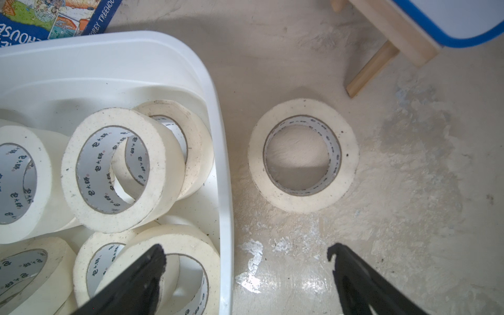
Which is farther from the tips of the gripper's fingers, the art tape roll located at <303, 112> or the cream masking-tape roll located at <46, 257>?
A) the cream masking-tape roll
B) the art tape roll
A

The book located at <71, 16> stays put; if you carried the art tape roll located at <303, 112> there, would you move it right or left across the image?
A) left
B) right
A

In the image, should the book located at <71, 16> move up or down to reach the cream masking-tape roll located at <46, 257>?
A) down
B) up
A

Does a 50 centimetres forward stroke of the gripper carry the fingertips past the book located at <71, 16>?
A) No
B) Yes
B

